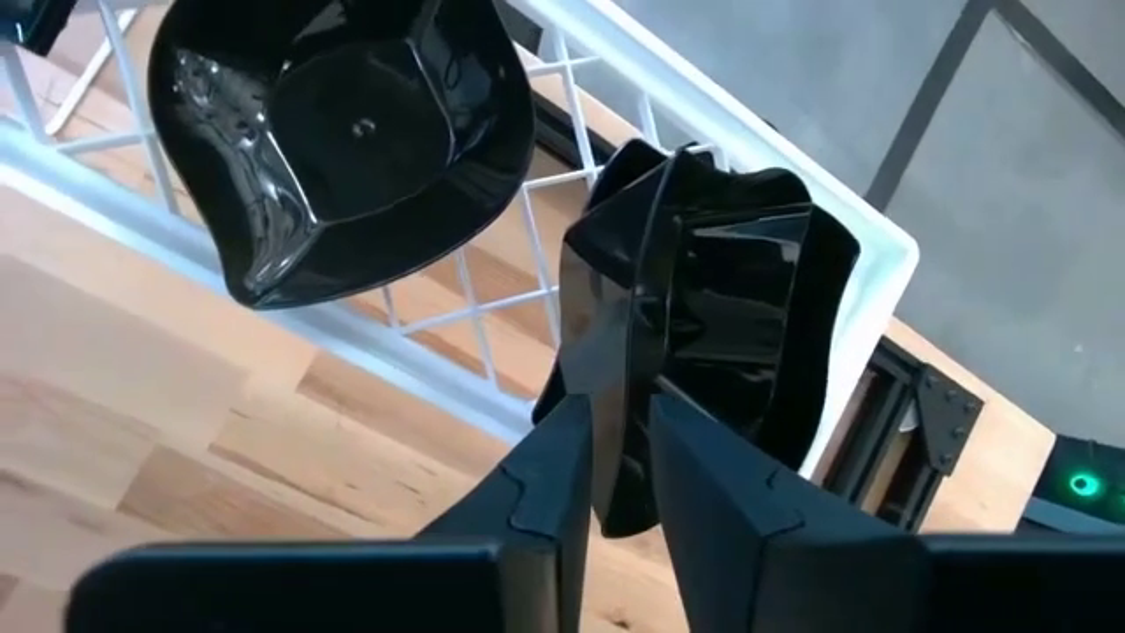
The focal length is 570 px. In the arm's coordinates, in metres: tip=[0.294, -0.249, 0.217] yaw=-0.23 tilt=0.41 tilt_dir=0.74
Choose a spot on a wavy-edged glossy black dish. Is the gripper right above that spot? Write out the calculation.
Wavy-edged glossy black dish: pixel (341, 106)
Where the gripper would land: (496, 339)
Error right in the image ≈ -0.059 m
Error up in the image ≈ 0.073 m
Image right, in the arm's axes = (cos(yaw), sin(yaw)) = (cos(-0.23), sin(-0.23)) = (0.974, -0.228)
Image up, in the arm's axes = (-sin(yaw), cos(yaw)) = (0.228, 0.974)
Move = error right × image right + error up × image up = -0.059 × (0.974, -0.228) + 0.073 × (0.228, 0.974) = (-0.041, 0.085) m
Target = tip + move = (0.294, -0.249) + (-0.041, 0.085) = (0.253, -0.164) m
Length of the move = √((-0.041)² + 0.085²) = 0.094 m
Lined up (within 0.02 m)? 0.094 ≥ 0.02, so no
